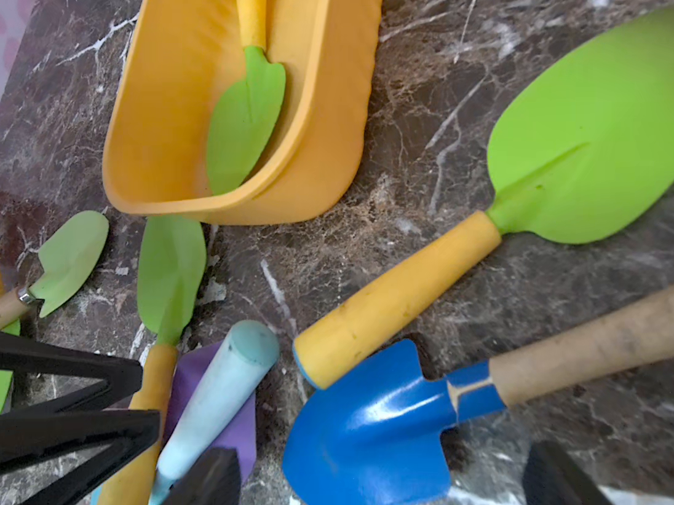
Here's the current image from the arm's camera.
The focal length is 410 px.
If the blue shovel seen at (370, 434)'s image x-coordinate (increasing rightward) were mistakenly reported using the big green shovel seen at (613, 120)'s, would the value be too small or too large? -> Too large
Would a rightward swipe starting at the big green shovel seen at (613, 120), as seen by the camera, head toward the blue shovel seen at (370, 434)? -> No
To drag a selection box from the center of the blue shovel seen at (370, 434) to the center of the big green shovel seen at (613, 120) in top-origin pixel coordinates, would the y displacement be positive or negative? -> Negative
